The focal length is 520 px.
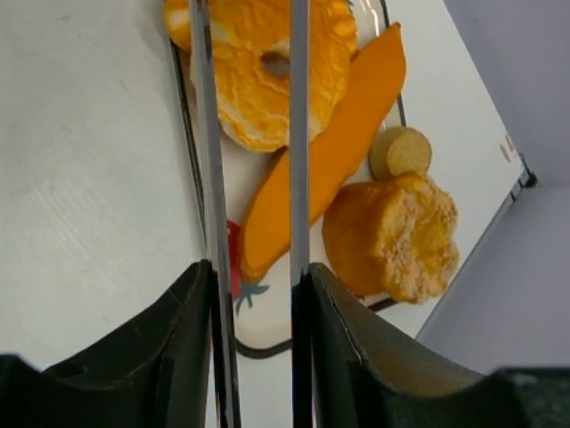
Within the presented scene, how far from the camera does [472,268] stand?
0.672 m

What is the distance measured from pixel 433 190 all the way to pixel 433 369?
416 millimetres

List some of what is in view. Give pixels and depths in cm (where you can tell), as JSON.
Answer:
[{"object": "baguette", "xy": [320, 169], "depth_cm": 44.5}, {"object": "ring loaf", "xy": [262, 59]}, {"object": "tray", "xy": [359, 5], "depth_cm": 54.6}]

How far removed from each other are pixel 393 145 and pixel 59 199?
318mm

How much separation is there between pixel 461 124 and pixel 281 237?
35.3 centimetres

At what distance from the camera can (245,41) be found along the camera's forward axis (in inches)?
15.03

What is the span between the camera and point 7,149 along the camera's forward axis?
346mm

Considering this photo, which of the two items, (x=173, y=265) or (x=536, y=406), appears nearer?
(x=536, y=406)

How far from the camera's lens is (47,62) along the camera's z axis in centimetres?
36.3

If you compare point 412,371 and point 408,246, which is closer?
point 412,371

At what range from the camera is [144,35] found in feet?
1.336

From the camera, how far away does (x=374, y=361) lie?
8.3 cm

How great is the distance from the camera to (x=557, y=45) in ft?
2.042

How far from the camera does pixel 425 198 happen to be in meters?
0.476

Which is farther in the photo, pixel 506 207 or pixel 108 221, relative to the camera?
pixel 506 207

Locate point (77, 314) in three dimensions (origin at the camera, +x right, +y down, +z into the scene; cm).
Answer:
(-15.1, 7.3, 37.1)

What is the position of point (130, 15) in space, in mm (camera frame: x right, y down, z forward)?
(-124, -159, 401)

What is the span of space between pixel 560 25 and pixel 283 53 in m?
0.388
